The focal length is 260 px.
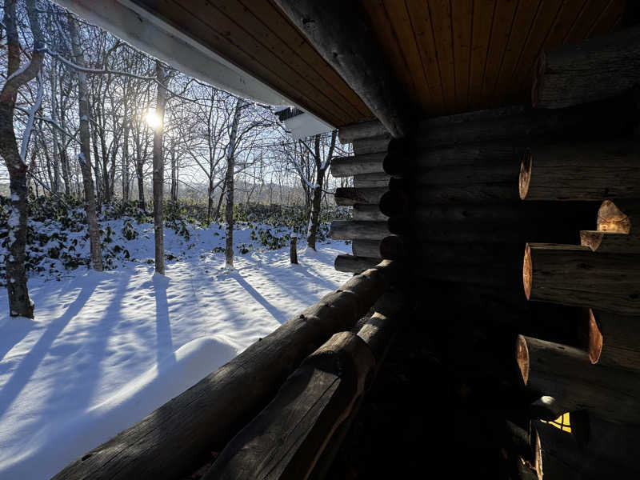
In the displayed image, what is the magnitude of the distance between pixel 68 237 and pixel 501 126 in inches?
555

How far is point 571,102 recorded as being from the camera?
1.50m

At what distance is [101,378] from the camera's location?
3725mm

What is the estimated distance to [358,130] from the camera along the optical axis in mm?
4348

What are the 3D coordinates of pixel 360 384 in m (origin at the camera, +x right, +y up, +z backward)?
(0.23, -0.81, -1.49)

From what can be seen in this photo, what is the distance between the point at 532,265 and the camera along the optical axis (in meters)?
1.51

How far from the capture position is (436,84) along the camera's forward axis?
3.01 m

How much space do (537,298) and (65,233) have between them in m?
14.4

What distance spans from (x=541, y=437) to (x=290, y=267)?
9327 millimetres

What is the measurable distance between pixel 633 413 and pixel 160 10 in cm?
391

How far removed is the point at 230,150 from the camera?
1056cm

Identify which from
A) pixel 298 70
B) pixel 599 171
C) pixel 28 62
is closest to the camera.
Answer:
pixel 599 171

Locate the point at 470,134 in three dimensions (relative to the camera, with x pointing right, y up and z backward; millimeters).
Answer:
(2065, 1448, -3643)

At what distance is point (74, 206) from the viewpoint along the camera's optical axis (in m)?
12.8

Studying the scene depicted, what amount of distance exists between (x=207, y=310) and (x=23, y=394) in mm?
3285

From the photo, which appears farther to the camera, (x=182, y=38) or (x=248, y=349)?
(x=182, y=38)

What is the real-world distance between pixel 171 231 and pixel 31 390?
10.7m

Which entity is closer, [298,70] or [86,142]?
[298,70]

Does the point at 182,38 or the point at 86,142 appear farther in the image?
the point at 86,142

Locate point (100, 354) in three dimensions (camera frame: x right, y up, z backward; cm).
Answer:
(-362, -189, -436)

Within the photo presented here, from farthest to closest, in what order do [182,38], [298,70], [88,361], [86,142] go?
[86,142] → [88,361] → [298,70] → [182,38]

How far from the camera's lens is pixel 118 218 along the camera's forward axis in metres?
13.0

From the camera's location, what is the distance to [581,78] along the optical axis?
1397 millimetres
